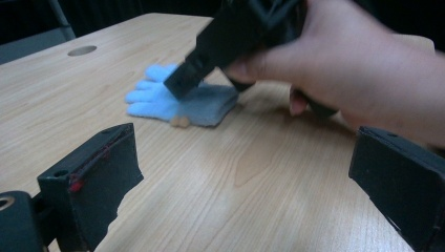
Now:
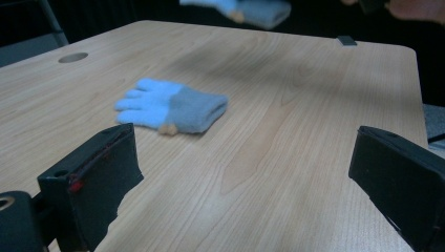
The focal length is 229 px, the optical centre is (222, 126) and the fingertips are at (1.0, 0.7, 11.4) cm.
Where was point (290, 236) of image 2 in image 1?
[307, 229]
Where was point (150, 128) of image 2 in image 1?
[162, 120]
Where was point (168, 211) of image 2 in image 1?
[182, 203]
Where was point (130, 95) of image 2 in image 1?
[140, 87]
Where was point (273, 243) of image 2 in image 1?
[290, 235]
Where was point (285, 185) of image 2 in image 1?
[301, 177]
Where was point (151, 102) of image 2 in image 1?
[162, 94]
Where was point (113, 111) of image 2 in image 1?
[124, 104]
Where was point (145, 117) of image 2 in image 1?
[156, 109]
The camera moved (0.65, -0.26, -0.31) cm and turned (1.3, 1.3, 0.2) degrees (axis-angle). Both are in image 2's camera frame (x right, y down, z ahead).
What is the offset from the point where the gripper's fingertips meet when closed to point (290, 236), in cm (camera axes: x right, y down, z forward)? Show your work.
Same point in image 1: (307, 229)
Lens distortion: small
Corrected for the turn = (307, 229) rotated by (-1.3, -1.3, -0.2) degrees = (302, 234)
Parallax in x = 302 - 290 = 12 px
Pixels from centre = 302 - 222 = 80 px
Depth = (focal length * move right - pixels from centre * move ahead) / parallax = (229 * 0.65 - 80 * (-0.31)) / 12 = (148.85 - (-24.8)) / 12 = 173.65 / 12 = 14.5 cm
Right of the camera = (x - centre x) * depth / focal length = (290 - 222) * 14.5 / 229 = 4.3 cm
Down from the camera = (y - centre y) * depth / focal length = (236 - 126) * 14.5 / 229 = 7.0 cm
From the fingertips = (right, down, depth) - fingertips = (4.3, 7.0, 14.5) - (1.0, 0.7, 11.4) = (3.3, 6.3, 3.1) cm
If I closed now, would that point be between the fingertips? no
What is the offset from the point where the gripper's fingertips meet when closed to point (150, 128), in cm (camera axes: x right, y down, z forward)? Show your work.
Same point in image 1: (162, 120)
Lens distortion: small
Corrected for the turn = (162, 120) rotated by (-1.3, -1.3, -0.2) degrees = (156, 125)
Parallax in x = 156 - 150 = 6 px, too small to triangulate
Estimated depth ~ 23.0 cm
Right of the camera = (x - centre x) * depth / focal length = (150 - 222) * 23.0 / 229 = -7.2 cm
Down from the camera = (y - centre y) * depth / focal length = (128 - 126) * 23.0 / 229 = 0.2 cm
From the fingertips = (right, down, depth) - fingertips = (-7.2, 0.2, 23.0) - (1.0, 0.7, 11.4) = (-8.2, -0.5, 11.6) cm
If I closed now, would that point be between the fingertips? no
